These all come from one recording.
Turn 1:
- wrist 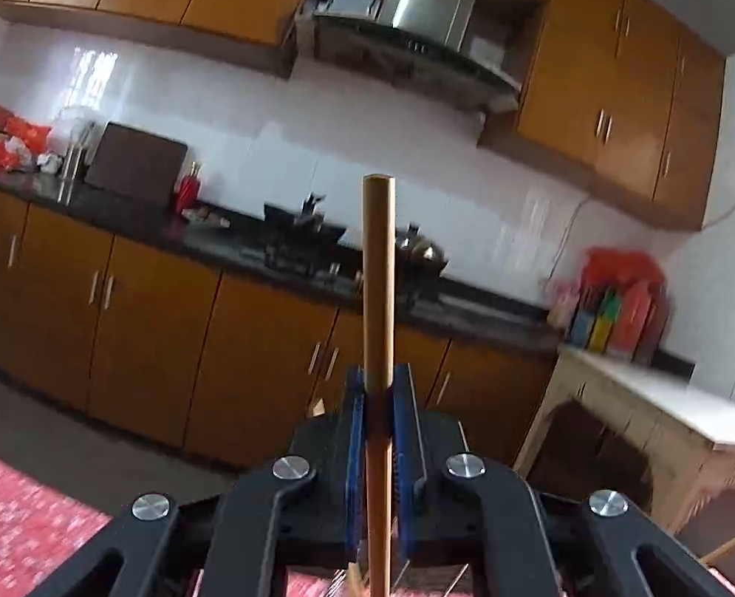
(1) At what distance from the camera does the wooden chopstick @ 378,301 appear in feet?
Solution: 0.3
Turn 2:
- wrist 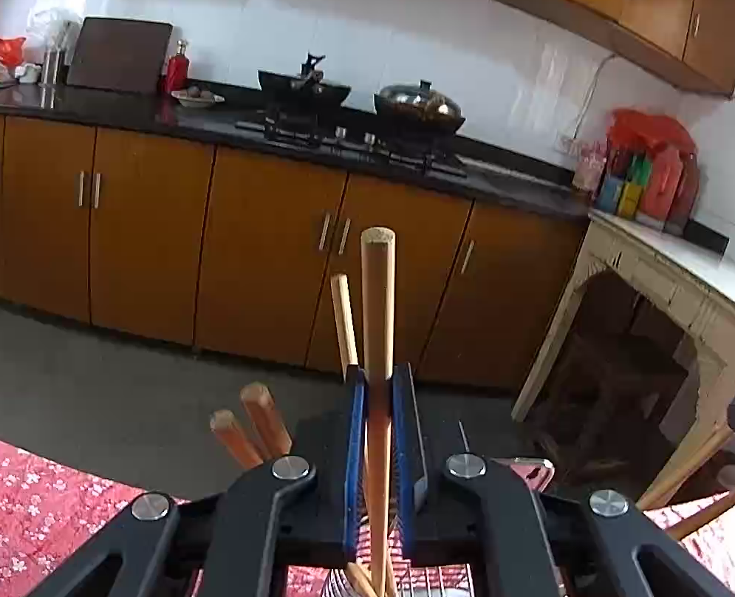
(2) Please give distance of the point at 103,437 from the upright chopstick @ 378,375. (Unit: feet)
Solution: 4.0
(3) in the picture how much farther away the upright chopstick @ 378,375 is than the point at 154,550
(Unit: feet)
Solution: 0.2
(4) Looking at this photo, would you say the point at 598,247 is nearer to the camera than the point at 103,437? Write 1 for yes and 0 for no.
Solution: 0
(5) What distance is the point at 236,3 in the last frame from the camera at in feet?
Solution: 4.7
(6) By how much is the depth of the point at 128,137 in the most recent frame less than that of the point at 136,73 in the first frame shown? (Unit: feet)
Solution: 1.9
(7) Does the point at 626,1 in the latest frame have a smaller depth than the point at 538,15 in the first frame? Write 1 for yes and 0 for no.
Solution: 1
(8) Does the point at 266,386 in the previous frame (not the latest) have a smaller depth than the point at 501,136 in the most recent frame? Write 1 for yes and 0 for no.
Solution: 1
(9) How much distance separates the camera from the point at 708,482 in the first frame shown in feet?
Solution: 2.5
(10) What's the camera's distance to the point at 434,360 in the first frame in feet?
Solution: 4.8
